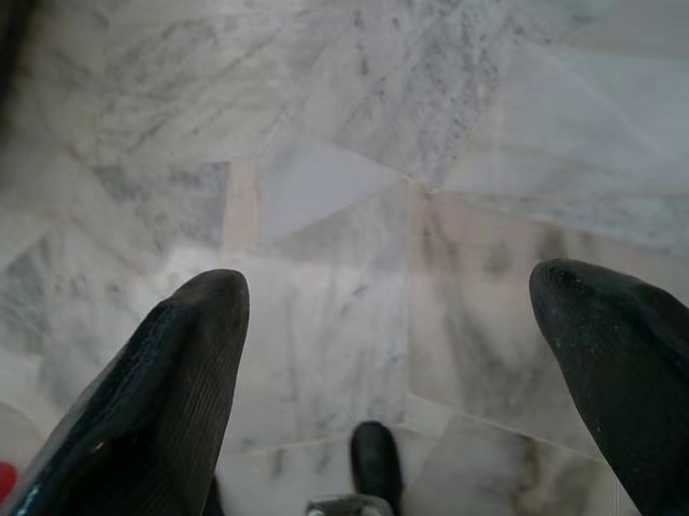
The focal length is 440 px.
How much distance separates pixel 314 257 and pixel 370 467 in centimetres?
33.8

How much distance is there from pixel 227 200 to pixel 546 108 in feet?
1.96

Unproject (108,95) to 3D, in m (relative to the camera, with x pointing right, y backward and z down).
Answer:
(-0.475, -0.890, -0.319)

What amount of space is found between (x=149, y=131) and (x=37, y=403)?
54.4cm

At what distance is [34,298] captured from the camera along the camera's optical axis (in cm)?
83.6

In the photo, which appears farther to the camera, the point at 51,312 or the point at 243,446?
the point at 51,312

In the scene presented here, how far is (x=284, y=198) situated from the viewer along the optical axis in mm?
784

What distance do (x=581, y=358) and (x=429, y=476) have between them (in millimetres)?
661

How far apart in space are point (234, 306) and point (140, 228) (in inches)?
32.34

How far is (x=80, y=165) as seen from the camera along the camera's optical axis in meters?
0.87

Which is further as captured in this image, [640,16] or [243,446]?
[640,16]

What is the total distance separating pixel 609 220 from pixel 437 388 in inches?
15.49

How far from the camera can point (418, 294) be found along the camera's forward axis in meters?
0.71

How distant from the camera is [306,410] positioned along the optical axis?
69.8 cm

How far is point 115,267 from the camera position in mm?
820

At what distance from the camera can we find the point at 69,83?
0.91 m

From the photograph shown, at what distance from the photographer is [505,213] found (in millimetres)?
718

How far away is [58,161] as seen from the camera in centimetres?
88.1

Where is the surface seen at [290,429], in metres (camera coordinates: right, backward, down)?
(-0.082, -0.696, 0.284)

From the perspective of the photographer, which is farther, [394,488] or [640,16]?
[640,16]

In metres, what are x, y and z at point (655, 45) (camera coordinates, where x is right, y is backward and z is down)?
(0.602, -0.838, -0.396)
